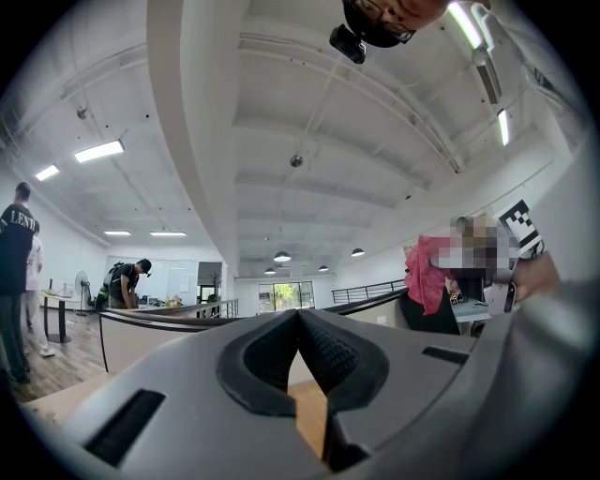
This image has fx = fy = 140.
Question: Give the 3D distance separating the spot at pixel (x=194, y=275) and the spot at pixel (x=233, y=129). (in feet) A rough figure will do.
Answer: 14 feet

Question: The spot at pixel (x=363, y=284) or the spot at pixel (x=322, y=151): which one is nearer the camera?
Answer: The spot at pixel (x=322, y=151)

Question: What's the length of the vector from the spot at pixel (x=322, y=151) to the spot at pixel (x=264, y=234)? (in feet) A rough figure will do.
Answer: 11 feet

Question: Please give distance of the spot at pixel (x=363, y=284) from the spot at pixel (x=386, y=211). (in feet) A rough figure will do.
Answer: 10 feet

